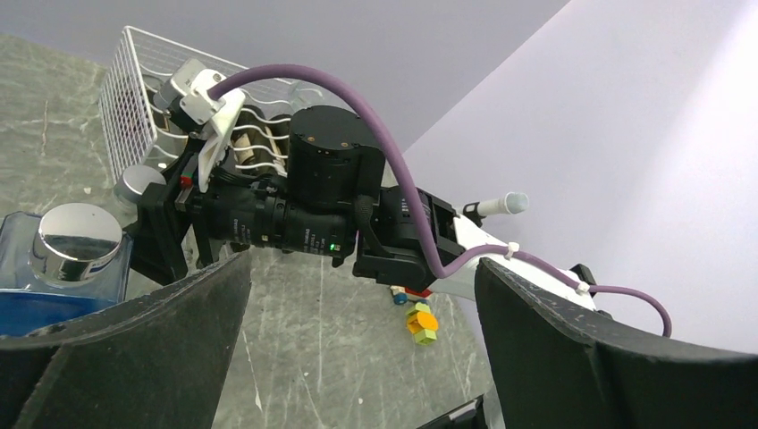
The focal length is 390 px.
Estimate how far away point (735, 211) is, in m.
0.687
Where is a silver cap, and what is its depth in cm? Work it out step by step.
Location: (77, 237)
Edge pixels: (67, 280), (86, 204)
Size in pixels = √((86 - 67)² + (280 - 204)²) = 78 px
Physical size ≈ 3.9 cm
Depth = focal length · physical size / size in pixels = 390 · 3.9 / 78 = 19.5 cm
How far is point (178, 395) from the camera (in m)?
0.095
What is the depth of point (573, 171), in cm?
87.6
